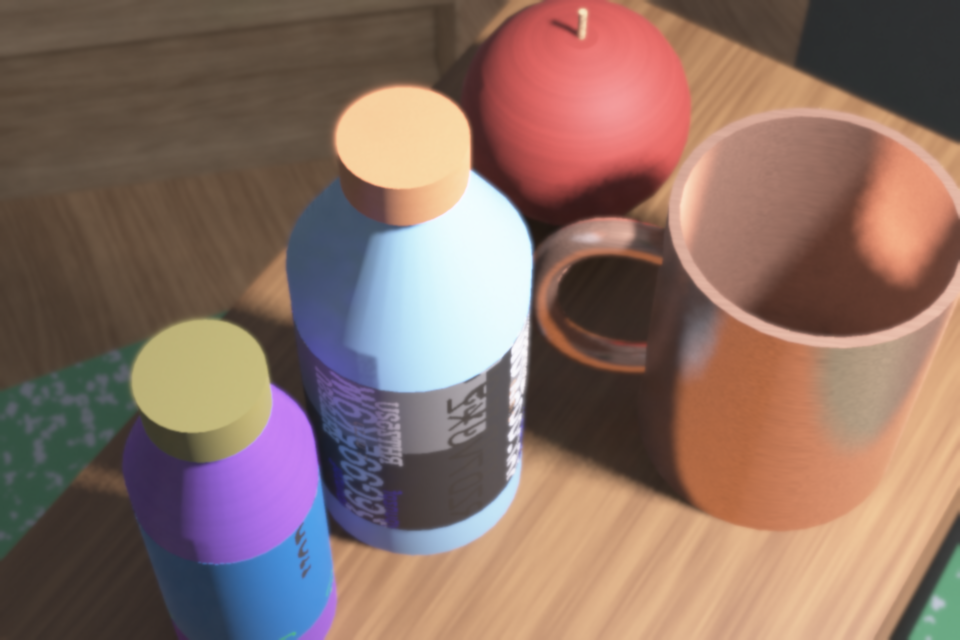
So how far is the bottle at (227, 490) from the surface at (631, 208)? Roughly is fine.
approximately 19 cm

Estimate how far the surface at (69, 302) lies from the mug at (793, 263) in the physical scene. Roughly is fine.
approximately 180 cm

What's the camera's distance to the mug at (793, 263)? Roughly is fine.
approximately 50 cm

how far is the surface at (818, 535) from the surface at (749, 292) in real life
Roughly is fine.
approximately 8 cm

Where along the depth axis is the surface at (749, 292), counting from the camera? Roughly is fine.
approximately 51 cm

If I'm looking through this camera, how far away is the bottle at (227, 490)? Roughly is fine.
approximately 38 cm

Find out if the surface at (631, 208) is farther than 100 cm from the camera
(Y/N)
N

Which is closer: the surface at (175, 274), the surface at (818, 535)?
the surface at (818, 535)

